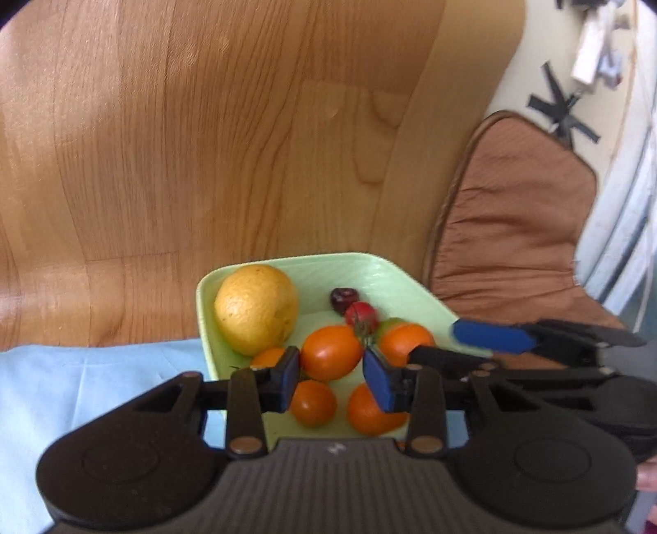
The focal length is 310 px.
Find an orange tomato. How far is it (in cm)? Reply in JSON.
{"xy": [331, 357], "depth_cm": 13.7}
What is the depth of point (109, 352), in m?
0.19
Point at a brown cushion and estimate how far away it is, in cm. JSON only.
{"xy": [513, 214], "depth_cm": 30.5}
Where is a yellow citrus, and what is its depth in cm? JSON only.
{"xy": [257, 308], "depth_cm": 18.6}
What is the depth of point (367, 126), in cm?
21.0
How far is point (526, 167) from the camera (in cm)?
27.3
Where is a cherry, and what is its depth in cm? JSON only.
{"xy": [344, 298], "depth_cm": 26.3}
